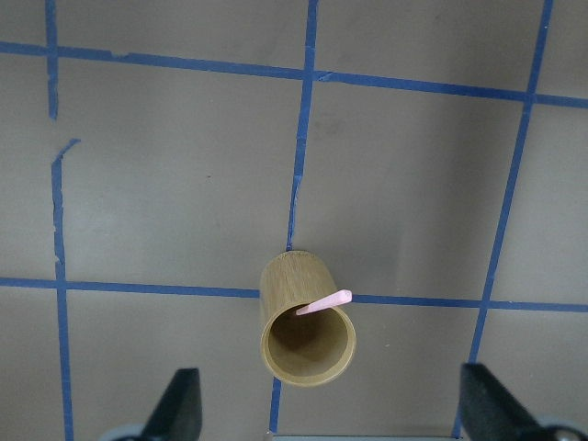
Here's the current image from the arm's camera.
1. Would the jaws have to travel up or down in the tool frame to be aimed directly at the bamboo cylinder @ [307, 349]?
down
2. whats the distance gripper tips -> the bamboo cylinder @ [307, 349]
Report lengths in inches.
10.6
